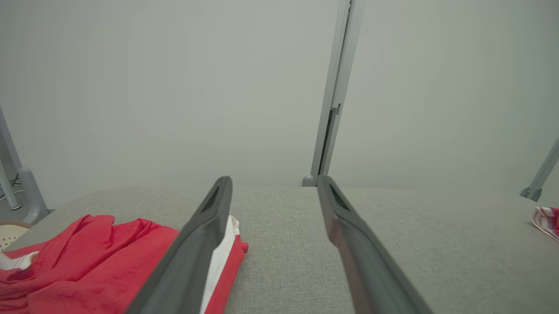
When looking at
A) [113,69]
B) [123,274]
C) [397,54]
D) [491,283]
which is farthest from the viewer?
[397,54]

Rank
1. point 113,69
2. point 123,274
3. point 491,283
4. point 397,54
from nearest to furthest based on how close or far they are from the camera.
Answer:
point 123,274
point 491,283
point 113,69
point 397,54

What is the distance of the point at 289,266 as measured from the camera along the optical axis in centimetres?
25.4

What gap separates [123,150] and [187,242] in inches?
30.96

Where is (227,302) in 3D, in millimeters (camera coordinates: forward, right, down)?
(210, -51, 134)

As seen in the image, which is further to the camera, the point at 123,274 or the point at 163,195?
the point at 163,195

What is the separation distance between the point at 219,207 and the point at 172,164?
2.401 ft

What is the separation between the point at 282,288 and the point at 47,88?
2.746 feet

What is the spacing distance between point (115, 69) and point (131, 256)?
2.018 ft

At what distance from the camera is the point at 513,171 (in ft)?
2.955

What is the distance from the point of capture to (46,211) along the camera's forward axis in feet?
2.433

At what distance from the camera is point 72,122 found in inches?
24.82

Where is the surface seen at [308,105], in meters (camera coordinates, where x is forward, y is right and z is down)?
(0.698, 0.097, -0.202)

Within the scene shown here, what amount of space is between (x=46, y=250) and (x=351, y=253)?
286 millimetres

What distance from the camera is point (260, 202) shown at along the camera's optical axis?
38.9cm

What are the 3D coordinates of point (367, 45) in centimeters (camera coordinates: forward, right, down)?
(63.9, 26.5, -36.9)

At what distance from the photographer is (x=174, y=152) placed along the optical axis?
0.711 metres

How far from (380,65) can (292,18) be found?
30.6 cm

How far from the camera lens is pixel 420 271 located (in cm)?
25.9

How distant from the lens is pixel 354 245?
0.069 metres

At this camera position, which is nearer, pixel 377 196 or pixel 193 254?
pixel 193 254

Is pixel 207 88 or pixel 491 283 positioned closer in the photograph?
pixel 491 283

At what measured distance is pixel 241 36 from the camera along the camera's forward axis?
0.593 m
